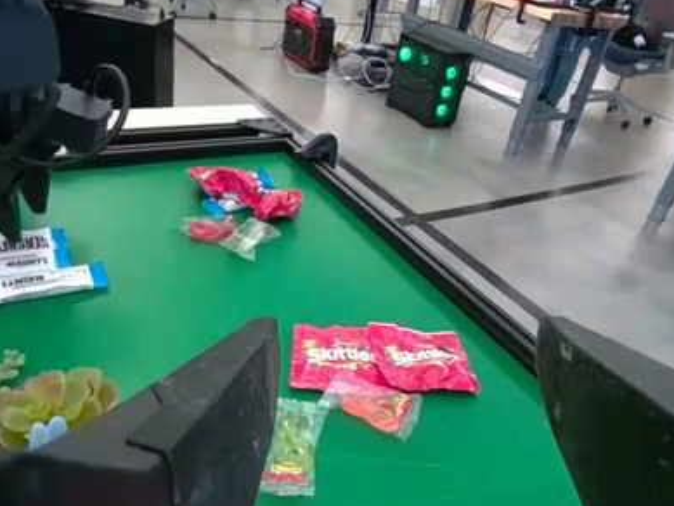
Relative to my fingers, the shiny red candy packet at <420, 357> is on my right.
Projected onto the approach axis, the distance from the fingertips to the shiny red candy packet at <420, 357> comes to 302mm.
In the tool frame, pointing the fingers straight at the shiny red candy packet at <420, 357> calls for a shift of 42mm right and 184mm down.
